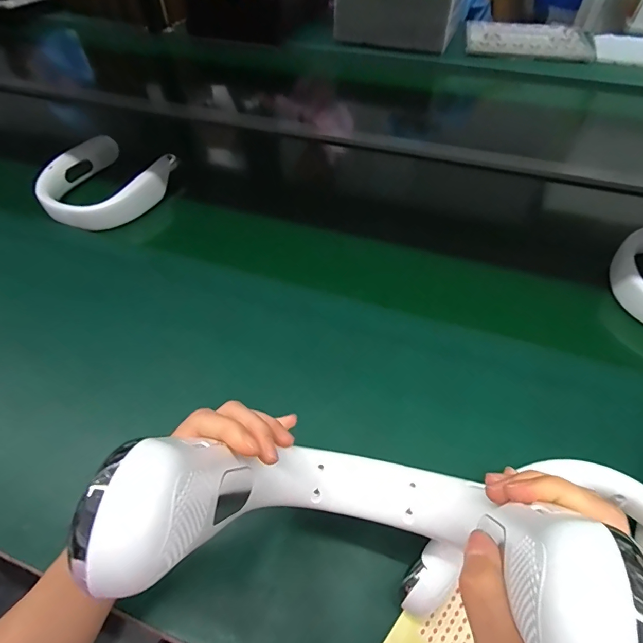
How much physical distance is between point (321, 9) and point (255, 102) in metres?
0.403

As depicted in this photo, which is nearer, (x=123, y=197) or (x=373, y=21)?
(x=123, y=197)

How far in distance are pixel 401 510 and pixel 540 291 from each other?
0.421 meters

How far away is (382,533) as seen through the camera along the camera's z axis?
347 millimetres

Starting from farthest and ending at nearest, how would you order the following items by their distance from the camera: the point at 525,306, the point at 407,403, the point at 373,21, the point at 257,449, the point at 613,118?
the point at 613,118
the point at 373,21
the point at 525,306
the point at 407,403
the point at 257,449

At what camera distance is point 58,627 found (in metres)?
0.283

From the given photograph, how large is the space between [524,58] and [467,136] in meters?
0.296

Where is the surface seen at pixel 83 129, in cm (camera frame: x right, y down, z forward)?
(-64.5, -52.1, 108.2)

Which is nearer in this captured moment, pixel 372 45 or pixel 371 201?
pixel 372 45

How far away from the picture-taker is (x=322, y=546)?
351mm

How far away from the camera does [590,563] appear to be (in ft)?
0.354

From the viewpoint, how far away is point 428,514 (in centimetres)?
27.2

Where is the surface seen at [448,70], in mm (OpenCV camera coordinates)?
(362, -713, 1133)

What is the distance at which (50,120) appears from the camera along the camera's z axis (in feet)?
3.390

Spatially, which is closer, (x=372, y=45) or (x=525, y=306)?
(x=525, y=306)

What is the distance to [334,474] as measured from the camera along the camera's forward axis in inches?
11.62

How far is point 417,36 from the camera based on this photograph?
108.7 centimetres

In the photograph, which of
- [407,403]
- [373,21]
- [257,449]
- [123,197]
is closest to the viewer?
[257,449]

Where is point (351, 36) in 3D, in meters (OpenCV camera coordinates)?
(0.085, -0.819, 1.145)

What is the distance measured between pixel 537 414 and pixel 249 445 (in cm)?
35.3

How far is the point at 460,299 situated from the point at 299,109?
1.190m

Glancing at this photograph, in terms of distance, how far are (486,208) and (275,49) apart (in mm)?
1017

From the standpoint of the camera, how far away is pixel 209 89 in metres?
1.477
